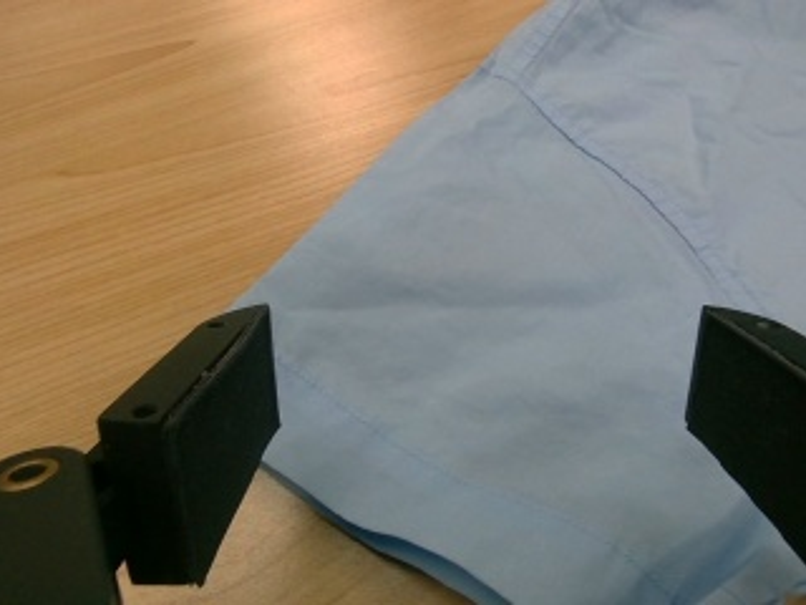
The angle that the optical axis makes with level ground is 58°.
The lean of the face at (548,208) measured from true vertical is 89°.
